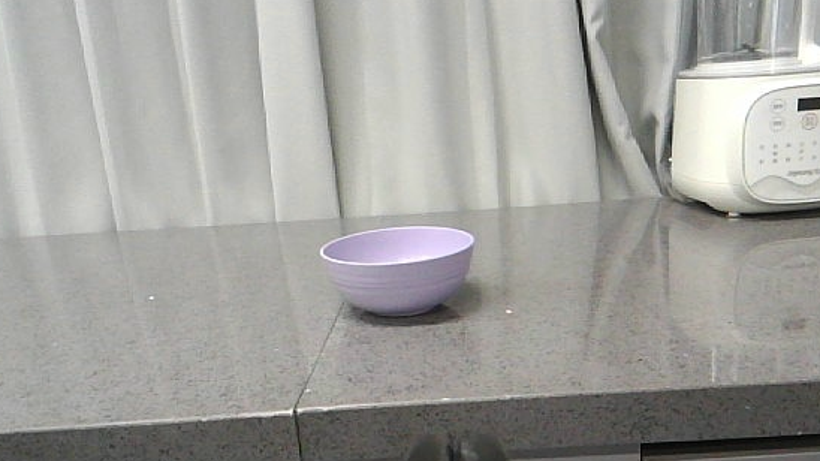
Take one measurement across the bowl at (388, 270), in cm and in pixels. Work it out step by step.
Physical size ≈ 11.6 cm
Endpoints: (328, 270), (467, 270)
Size in the image = 467 - 328 = 139 px
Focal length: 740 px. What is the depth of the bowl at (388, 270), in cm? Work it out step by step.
Depth = focal length * physical size / size in the image = 740 * 11.6 / 139 = 61.8 cm
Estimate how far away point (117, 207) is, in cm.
108.9
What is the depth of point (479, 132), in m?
1.07
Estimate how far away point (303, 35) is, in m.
1.02
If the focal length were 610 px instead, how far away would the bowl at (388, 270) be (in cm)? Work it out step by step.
Depth = focal length * physical size / size in the image = 610 * 11.6 / 139 = 50.9 cm
